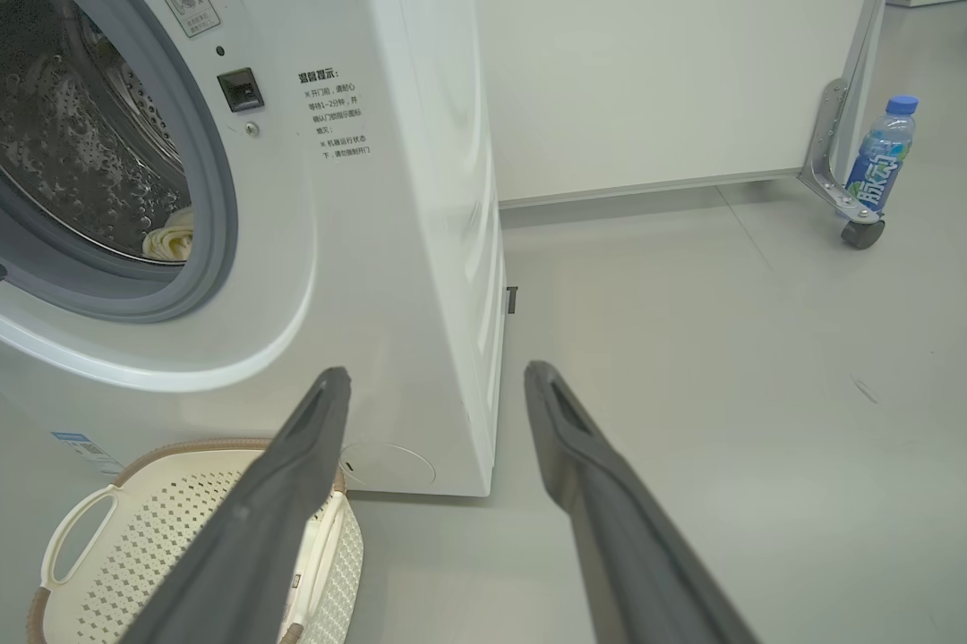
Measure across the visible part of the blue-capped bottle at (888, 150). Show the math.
Actual span ≈ 7.0 cm
Opposite edges: (864, 139), (905, 158)
Apparent span = √((905 − 864)² + (158 − 139)²) = 45 px
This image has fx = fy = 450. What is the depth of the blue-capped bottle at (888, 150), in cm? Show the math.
Distance = focal length × actual span / apparent span = 450 × 7.0 / 45 = 70.0 cm
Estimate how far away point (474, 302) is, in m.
0.419
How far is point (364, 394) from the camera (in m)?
0.402
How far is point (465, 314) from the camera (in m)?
0.374
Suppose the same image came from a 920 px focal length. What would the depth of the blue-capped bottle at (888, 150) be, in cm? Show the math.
Distance = focal length × actual span / apparent span = 920 × 7.0 / 45 = 143.1 cm
